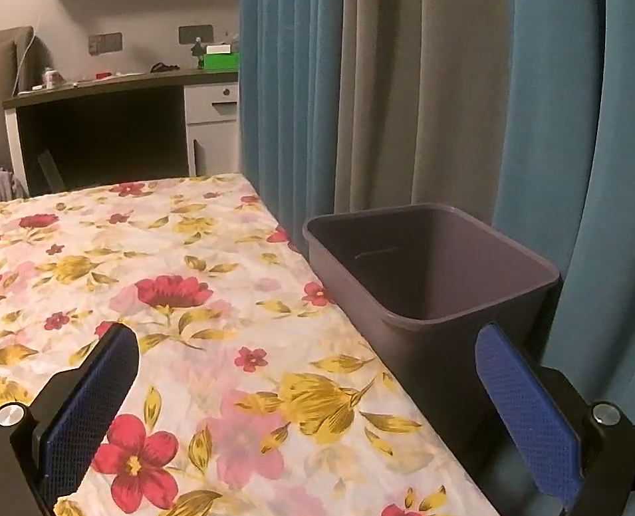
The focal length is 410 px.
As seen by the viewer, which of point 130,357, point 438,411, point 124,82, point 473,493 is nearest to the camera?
point 130,357

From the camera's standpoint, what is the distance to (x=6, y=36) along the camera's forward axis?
1.26 m

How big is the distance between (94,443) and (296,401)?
0.755 ft

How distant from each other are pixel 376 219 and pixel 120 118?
145.9 cm

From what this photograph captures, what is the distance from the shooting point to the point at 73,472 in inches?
2.66

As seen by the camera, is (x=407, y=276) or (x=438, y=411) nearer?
(x=438, y=411)

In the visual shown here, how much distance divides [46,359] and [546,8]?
584mm

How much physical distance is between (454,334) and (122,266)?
14.68 inches

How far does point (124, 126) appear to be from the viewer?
155.2 centimetres

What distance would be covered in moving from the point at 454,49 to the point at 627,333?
386 mm

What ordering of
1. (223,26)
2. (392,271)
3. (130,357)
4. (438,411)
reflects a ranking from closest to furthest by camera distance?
(130,357) → (438,411) → (392,271) → (223,26)

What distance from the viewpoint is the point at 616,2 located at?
0.23m

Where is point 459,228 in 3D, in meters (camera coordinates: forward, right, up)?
(0.533, 0.192, 0.037)

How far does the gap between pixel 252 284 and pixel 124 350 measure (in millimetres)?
337

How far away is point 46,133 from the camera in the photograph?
1.43 metres

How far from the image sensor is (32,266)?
1.427ft

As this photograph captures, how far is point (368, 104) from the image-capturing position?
1.872 ft

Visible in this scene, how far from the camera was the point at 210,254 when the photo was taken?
492mm

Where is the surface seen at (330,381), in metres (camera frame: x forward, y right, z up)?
(0.315, 0.011, -0.098)

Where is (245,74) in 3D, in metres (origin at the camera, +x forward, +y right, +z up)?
(1.278, -0.244, 0.615)

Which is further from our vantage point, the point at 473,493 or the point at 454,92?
the point at 454,92

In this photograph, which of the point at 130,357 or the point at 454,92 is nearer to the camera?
the point at 130,357

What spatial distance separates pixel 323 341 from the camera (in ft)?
1.18
